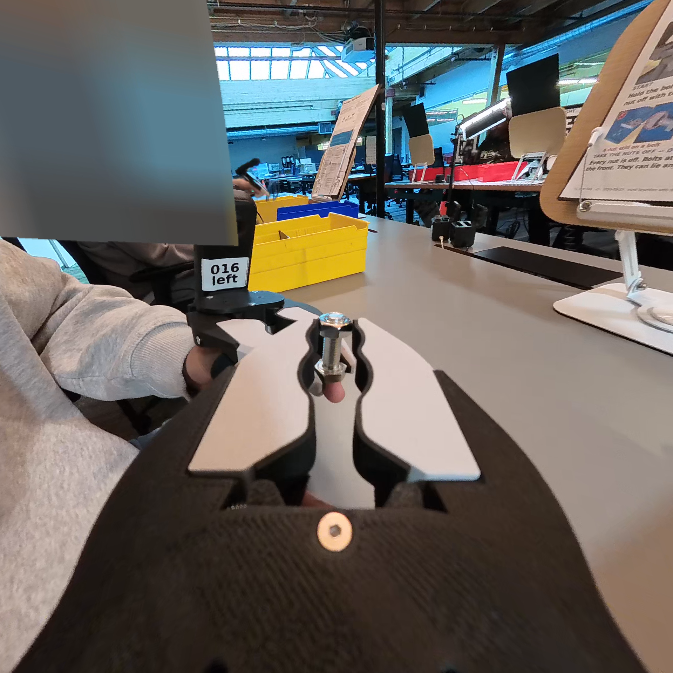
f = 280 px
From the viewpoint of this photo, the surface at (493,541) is 5.3 centimeters away.
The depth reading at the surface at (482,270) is 56.8 centimeters.
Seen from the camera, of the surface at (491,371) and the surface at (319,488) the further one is the surface at (491,371).
